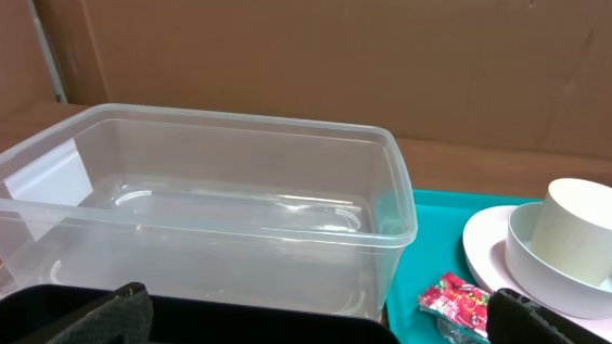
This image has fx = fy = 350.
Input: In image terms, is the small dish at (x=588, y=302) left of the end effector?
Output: No
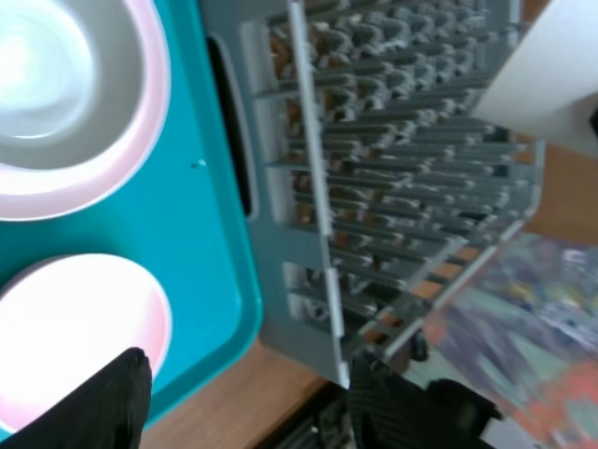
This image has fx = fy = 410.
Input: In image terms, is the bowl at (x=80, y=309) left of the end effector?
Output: Yes
